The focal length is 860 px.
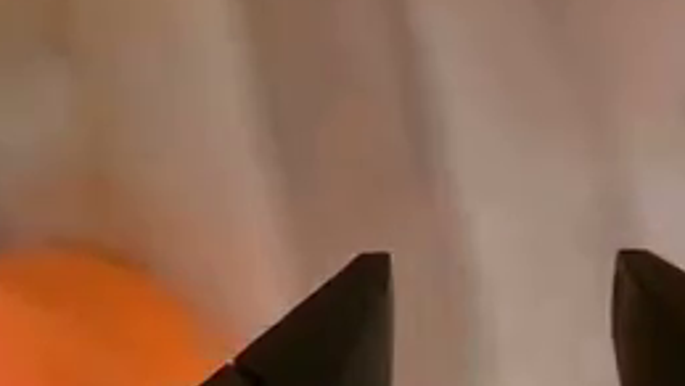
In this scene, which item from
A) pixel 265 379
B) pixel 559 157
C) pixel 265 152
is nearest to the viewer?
pixel 265 379

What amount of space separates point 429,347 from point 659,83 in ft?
0.26

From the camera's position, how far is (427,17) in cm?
18.0

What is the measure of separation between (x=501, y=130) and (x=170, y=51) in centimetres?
8.2

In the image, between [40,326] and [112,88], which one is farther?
[112,88]

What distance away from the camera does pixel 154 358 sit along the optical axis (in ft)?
0.67

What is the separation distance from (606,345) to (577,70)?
6.1cm

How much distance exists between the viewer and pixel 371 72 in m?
0.19

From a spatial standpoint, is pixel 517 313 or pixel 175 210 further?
pixel 175 210

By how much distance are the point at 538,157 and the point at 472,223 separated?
0.070ft

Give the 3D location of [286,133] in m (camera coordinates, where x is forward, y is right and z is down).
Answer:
(0.202, -0.012, -0.014)

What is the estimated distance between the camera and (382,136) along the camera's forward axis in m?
0.19

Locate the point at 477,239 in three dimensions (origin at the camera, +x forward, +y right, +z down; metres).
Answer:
(0.189, 0.030, 0.010)

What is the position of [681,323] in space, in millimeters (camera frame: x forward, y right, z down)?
(79, 32, 13)

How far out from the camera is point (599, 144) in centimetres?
17.3

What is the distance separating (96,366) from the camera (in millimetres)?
195

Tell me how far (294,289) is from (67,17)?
0.09m

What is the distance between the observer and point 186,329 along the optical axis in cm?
22.0

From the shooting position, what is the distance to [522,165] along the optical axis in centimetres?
18.1

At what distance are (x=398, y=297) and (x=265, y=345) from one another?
123 mm

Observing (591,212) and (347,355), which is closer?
(347,355)

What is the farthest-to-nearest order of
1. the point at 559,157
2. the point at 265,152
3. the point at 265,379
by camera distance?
1. the point at 265,152
2. the point at 559,157
3. the point at 265,379

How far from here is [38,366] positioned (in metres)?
0.20
